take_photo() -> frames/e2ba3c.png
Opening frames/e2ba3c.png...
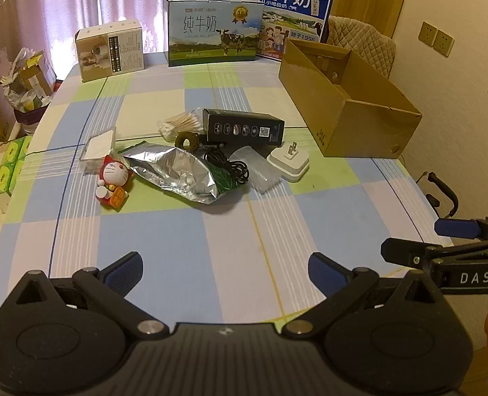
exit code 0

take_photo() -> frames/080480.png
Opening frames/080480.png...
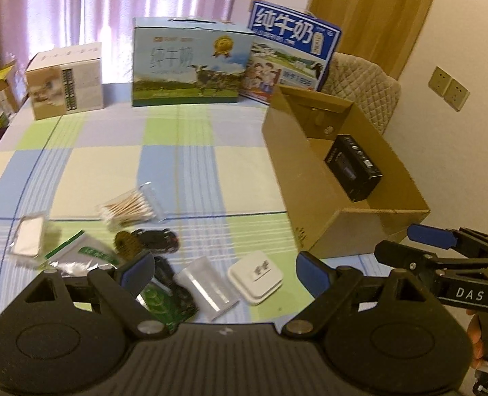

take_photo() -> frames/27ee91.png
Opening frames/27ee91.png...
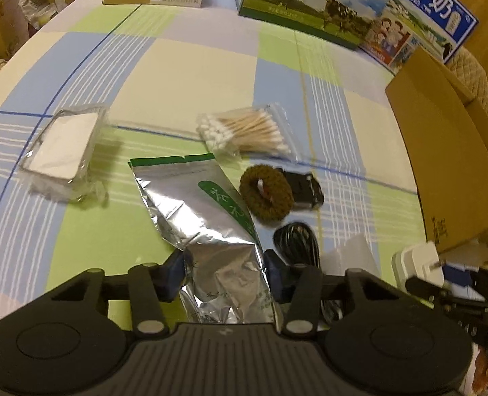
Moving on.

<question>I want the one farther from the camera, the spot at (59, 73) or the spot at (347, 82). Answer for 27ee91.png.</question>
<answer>The more distant is the spot at (347, 82).</answer>
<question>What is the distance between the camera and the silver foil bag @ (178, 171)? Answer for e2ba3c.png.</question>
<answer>36 cm from the camera.</answer>
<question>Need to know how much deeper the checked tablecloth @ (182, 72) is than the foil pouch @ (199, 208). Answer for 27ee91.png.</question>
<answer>Roughly 13 cm.</answer>
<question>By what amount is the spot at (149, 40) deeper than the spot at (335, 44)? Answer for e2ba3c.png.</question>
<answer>The spot at (149, 40) sits 54 cm further back.</answer>
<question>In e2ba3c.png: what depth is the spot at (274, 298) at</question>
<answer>It's roughly 29 cm from the lens.</answer>
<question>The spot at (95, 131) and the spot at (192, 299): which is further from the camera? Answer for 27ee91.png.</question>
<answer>The spot at (95, 131) lies farther out.</answer>
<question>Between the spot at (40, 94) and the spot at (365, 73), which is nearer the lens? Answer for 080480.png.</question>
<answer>That's the spot at (40, 94).</answer>
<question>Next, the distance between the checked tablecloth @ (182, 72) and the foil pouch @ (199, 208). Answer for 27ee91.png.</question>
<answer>roughly 21 cm</answer>
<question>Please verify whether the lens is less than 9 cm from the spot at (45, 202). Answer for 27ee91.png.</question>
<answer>no</answer>
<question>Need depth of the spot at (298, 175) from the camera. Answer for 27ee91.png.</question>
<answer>The spot at (298, 175) sits about 22 cm away.</answer>
